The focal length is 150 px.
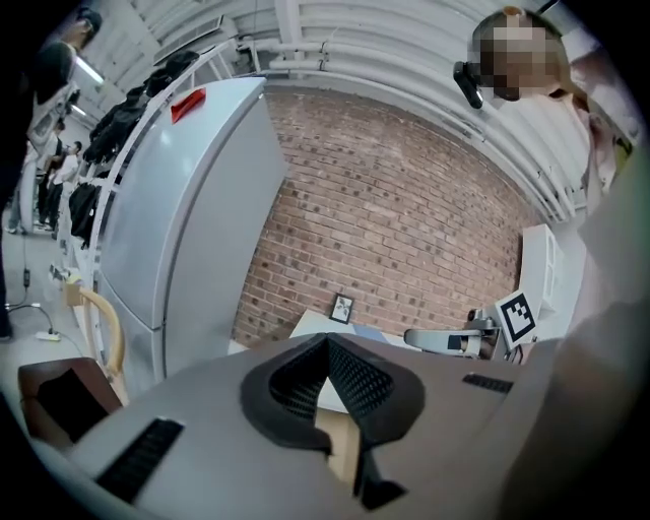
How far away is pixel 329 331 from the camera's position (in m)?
0.65

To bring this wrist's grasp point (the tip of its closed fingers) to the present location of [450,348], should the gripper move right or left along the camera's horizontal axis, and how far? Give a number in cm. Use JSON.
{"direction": "right", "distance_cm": 15.3}

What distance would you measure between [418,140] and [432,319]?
133.9cm

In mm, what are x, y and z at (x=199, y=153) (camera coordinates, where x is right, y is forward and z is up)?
(-328, 288, 281)

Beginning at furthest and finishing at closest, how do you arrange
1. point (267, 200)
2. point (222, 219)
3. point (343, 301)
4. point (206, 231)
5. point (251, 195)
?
point (343, 301)
point (267, 200)
point (251, 195)
point (222, 219)
point (206, 231)

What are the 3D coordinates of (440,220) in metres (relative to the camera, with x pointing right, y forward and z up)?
(0.784, 0.884, 0.270)

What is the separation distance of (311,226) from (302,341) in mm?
839

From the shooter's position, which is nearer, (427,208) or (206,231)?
(206,231)

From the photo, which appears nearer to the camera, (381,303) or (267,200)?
(267,200)

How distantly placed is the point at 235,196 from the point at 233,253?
0.25m

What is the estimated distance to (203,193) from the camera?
356mm

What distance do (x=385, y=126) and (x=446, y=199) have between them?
2.394ft

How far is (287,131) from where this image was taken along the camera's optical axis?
0.93 meters

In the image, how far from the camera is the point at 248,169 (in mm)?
506

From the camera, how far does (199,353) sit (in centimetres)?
51.0

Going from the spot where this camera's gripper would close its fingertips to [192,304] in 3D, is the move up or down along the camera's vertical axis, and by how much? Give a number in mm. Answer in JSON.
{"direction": "down", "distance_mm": 101}

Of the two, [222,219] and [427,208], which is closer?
[222,219]

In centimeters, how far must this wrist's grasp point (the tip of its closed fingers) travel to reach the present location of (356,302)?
79.8

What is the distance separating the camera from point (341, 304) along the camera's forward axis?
2.759ft

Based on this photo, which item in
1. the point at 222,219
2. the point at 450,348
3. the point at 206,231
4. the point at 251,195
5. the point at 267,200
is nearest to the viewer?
the point at 450,348

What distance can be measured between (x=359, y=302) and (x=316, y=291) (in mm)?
255

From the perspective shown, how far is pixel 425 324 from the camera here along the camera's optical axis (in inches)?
33.49

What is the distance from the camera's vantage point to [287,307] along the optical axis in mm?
867

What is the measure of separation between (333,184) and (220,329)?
1050 mm

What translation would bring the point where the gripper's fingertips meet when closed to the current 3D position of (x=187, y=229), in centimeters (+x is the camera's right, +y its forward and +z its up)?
(-39.3, 23.4, 14.2)

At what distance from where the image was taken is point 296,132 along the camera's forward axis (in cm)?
93.1

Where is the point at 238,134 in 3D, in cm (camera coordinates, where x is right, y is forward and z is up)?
(-27.8, 37.3, 40.6)
